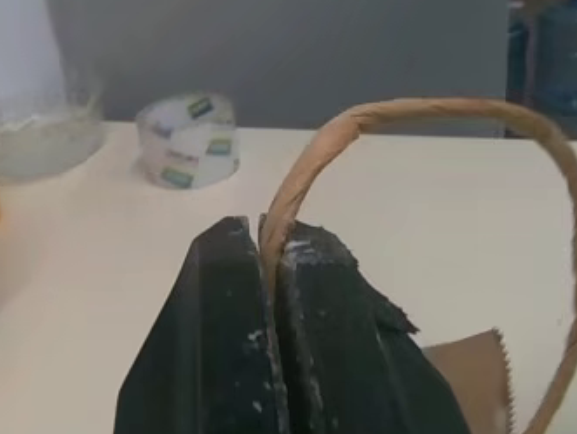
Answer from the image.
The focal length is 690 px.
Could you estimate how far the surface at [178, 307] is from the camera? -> 7.5 centimeters
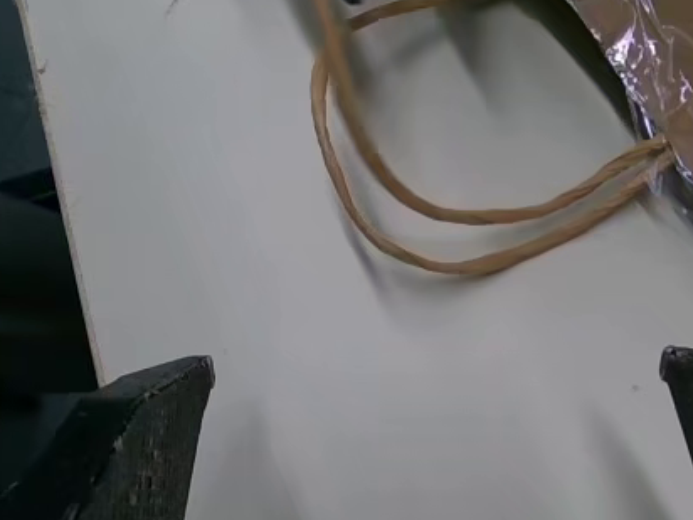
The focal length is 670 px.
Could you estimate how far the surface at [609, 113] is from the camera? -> 17.7 centimeters
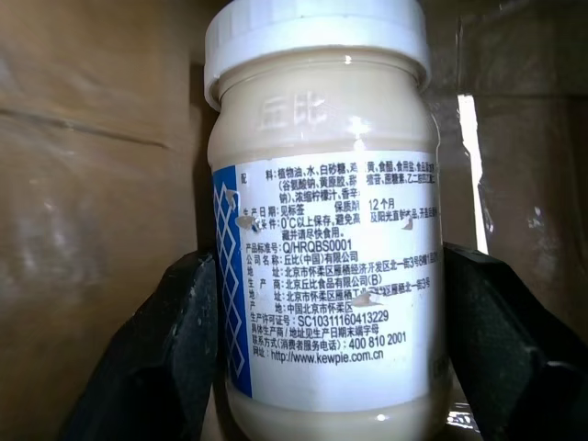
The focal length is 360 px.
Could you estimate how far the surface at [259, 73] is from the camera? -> 7.7 centimeters
